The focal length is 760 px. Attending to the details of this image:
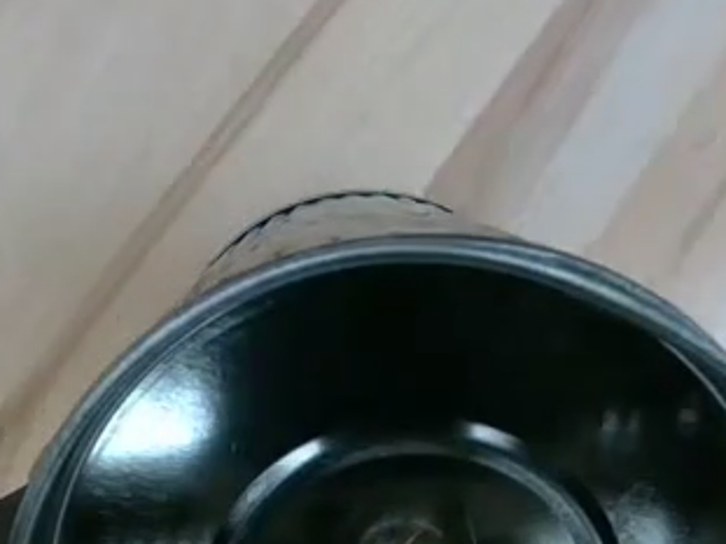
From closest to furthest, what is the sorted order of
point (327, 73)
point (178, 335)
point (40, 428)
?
point (178, 335), point (40, 428), point (327, 73)

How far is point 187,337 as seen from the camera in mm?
64

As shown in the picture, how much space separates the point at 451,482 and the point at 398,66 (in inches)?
5.36

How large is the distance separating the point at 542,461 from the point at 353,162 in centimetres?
12.2

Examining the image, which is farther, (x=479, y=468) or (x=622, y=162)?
(x=622, y=162)

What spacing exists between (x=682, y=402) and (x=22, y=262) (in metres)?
0.131

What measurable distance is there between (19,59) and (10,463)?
8.3 centimetres

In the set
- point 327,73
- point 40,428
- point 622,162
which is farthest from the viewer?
point 622,162

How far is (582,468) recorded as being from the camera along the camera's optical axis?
6.8cm

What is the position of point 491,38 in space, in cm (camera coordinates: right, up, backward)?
(3.1, 5.7, -19.5)

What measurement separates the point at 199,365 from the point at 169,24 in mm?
120

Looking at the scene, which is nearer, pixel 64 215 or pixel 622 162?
pixel 64 215

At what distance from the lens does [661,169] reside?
0.706 feet

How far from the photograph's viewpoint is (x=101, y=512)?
0.215 ft

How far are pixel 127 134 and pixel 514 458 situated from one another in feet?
0.402

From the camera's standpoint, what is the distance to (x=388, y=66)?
18.4cm

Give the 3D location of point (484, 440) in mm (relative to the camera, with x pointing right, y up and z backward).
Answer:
(11, -15, -66)

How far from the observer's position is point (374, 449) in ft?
0.217

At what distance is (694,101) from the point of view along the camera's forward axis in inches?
8.63

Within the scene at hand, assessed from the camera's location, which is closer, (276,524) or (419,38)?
(276,524)

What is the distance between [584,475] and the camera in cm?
6.8

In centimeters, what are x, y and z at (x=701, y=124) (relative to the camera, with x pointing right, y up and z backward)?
(9.4, 4.0, -22.0)

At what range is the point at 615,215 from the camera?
0.686 feet
